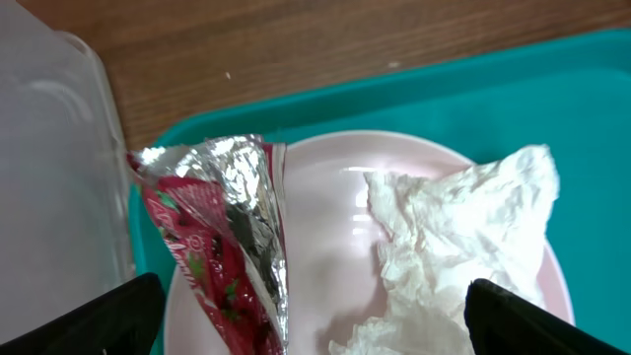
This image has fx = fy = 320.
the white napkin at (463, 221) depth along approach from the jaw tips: 4.6 centimeters
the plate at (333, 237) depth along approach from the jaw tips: 6.2 centimeters
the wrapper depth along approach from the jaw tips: 3.8 centimeters
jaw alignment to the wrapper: Left: 3.9 centimeters; up: 1.7 centimeters
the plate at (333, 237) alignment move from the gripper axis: Right: 1.0 centimeters; down: 2.6 centimeters
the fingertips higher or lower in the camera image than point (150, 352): Higher
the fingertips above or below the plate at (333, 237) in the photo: Below
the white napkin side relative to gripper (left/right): Right
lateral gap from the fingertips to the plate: Right: 1.0 centimeters
